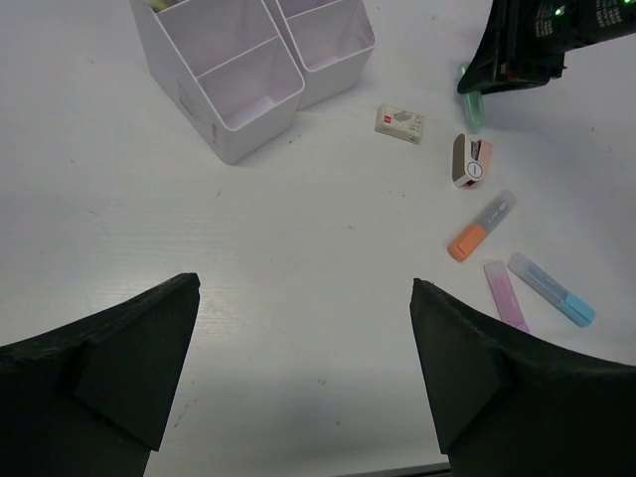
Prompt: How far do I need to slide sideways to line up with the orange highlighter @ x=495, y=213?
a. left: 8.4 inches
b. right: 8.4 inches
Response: b

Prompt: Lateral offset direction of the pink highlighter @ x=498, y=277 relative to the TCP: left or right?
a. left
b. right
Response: b

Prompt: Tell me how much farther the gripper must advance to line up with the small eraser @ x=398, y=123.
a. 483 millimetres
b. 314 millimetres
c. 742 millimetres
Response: b

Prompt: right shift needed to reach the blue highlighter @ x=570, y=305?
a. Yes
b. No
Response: a

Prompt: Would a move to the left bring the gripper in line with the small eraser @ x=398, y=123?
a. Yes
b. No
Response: b

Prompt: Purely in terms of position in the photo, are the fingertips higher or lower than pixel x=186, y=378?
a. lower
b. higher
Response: b

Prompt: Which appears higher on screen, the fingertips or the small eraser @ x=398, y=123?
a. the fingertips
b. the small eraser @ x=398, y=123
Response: b

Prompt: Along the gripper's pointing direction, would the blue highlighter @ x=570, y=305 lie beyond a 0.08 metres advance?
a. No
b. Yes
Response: b

